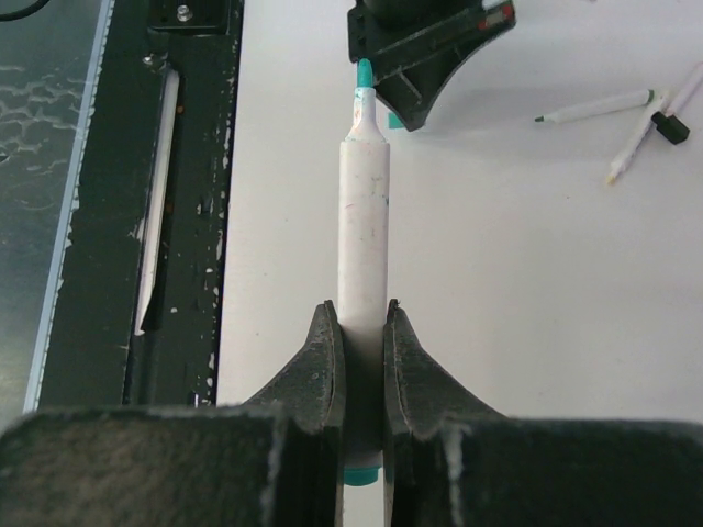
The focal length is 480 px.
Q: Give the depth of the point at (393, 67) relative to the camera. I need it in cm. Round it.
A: 29
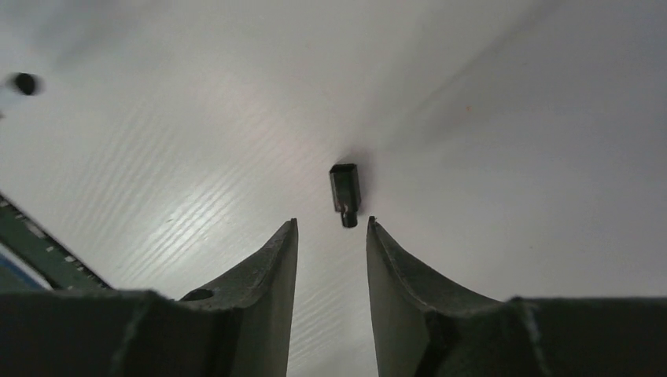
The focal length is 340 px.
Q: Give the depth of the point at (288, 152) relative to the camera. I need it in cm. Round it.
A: 19
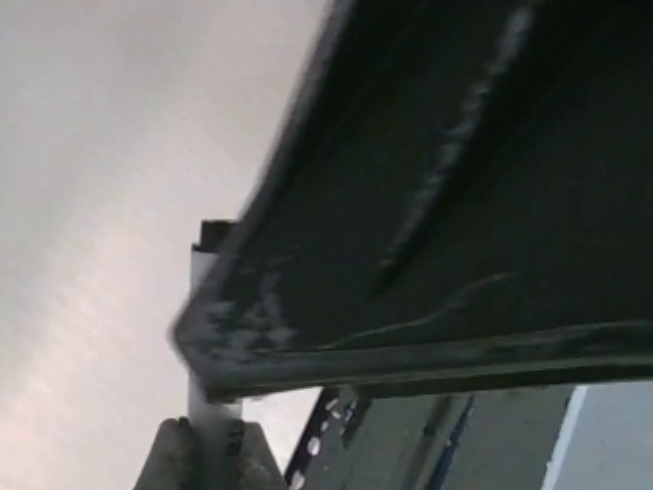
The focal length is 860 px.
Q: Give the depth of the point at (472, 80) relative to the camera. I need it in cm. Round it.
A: 11
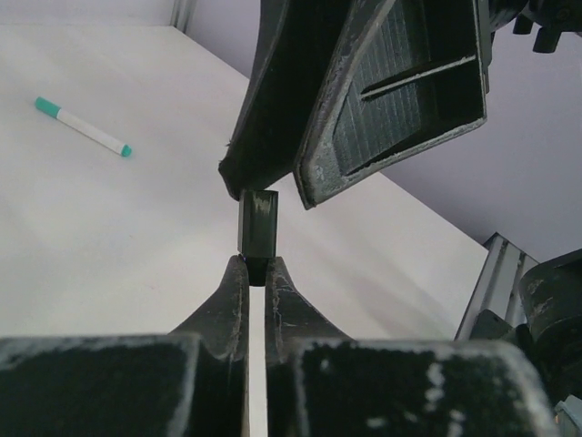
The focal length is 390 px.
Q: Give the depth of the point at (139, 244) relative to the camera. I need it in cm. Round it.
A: 34
